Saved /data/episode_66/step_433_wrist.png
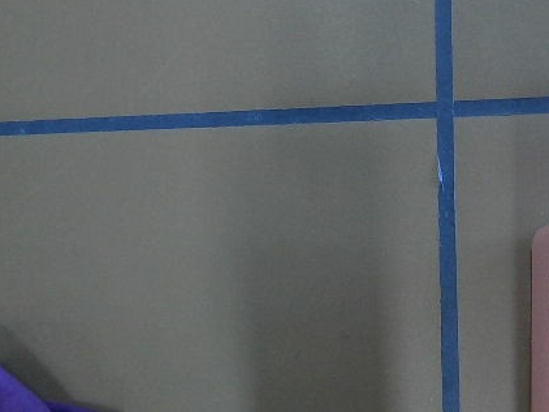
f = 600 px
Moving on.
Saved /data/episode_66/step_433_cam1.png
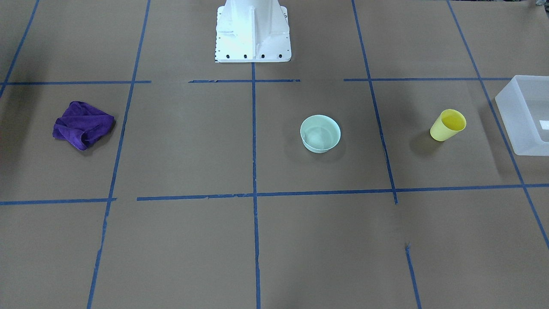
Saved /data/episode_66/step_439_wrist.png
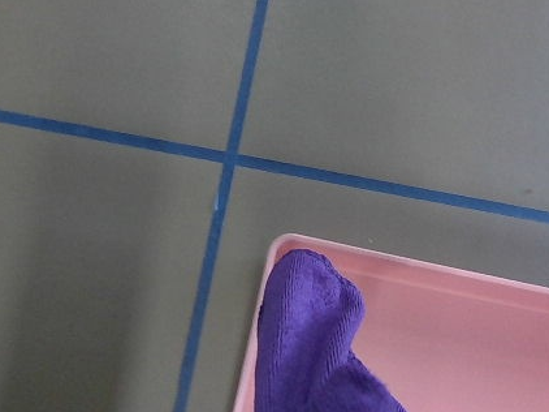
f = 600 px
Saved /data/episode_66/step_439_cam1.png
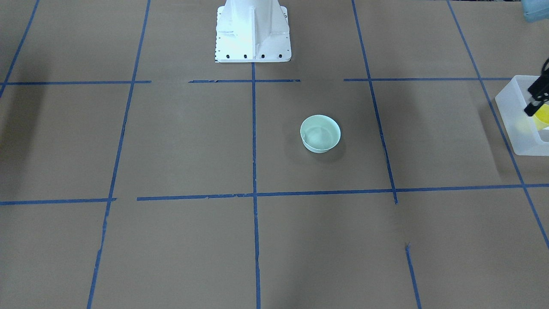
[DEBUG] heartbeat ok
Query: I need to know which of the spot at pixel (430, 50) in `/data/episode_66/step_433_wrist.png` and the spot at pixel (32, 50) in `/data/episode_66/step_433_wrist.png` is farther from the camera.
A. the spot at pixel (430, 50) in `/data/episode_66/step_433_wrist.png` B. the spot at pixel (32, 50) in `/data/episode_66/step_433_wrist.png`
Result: B.
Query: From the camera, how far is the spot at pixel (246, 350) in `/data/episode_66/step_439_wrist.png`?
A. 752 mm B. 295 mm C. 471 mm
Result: C.
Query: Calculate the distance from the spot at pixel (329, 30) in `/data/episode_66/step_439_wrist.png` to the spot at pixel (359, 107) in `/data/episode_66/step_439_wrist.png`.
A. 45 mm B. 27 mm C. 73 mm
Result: C.
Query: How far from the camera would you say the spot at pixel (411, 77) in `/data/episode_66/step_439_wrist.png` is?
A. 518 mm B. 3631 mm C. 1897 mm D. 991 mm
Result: A.
